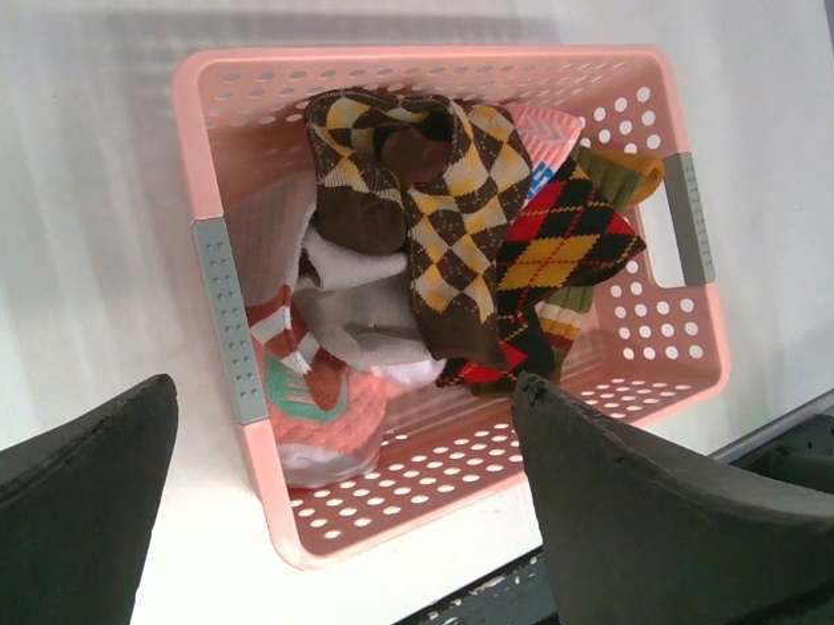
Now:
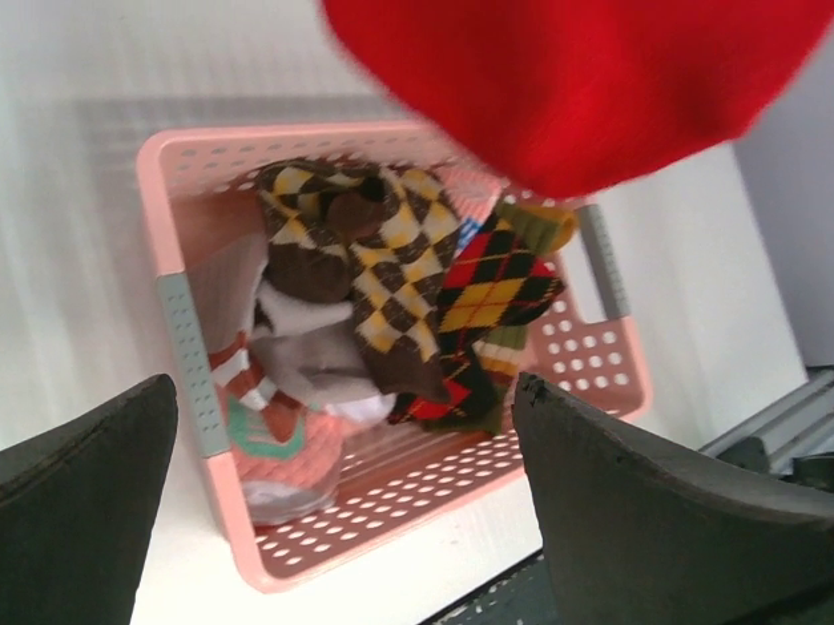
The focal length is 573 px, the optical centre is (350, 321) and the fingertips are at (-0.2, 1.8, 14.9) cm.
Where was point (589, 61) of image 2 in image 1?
out of view
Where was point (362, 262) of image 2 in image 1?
[420, 210]
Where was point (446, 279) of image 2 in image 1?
[509, 232]
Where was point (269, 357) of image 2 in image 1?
[313, 311]
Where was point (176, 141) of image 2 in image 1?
[218, 63]
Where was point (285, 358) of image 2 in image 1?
[330, 313]
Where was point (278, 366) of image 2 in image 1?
[323, 322]
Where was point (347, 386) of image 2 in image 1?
[396, 348]
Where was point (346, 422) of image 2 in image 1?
[392, 383]
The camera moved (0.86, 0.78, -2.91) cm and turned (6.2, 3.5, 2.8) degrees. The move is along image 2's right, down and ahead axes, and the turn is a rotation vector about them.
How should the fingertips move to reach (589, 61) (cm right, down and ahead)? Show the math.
In image 1: out of view, so can't triangulate
Depth by eye ≈ 11.7 cm
Right of the camera = (x − centre x) × depth ÷ focal length = (589 − 350) × 11.7 ÷ 573 = 4.9 cm
Down from the camera = (y − centre y) × depth ÷ focal length = (61 − 321) × 11.7 ÷ 573 = -5.3 cm
Offset = (right, down, depth) − fingertips = (4.9, -5.3, 11.7) − (-0.2, 1.8, 14.9) = (5.1, -7.1, -3.2) cm
Would closing now pinch that exact spot? no
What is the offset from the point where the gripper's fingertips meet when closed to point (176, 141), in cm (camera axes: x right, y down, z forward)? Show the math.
In image 1: (218, 63)
Lens distortion: small
Corrected for the turn = (218, 63) rotated by (-6.2, -3.5, -2.8) degrees = (176, 138)
Shift in y = 138 − 141 = -3 px, too small to triangulate
Depth by eye ≈ 25.6 cm
Right of the camera = (x − centre x) × depth ÷ focal length = (176 − 350) × 25.6 ÷ 573 = -7.8 cm
Down from the camera = (y − centre y) × depth ÷ focal length = (141 − 321) × 25.6 ÷ 573 = -8.0 cm
Offset = (right, down, depth) − fingertips = (-7.8, -8.0, 25.6) − (-0.2, 1.8, 14.9) = (-7.6, -9.8, 10.7) cm
Would closing now pinch that exact spot? no
